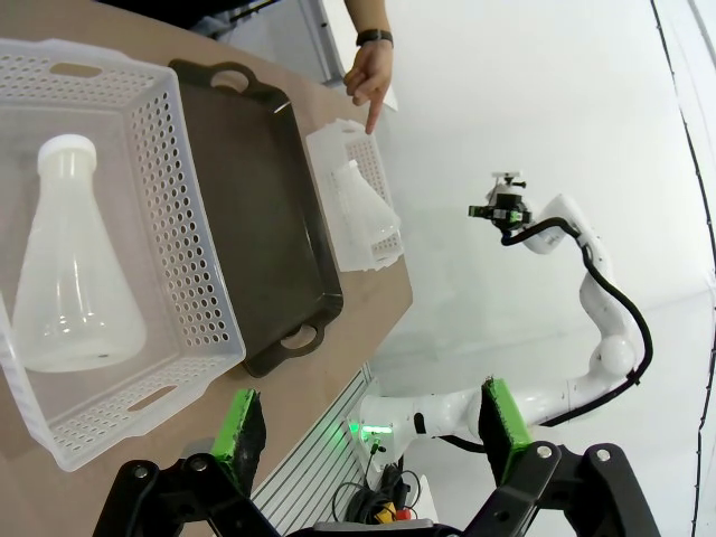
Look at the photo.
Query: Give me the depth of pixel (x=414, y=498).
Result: 121.1cm.
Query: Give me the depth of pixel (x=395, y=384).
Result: 221.6cm.
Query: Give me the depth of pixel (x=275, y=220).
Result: 57.7cm.
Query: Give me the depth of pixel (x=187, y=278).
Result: 36.4cm.
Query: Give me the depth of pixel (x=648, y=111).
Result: 133.2cm.
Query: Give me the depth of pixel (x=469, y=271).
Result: 191.8cm.
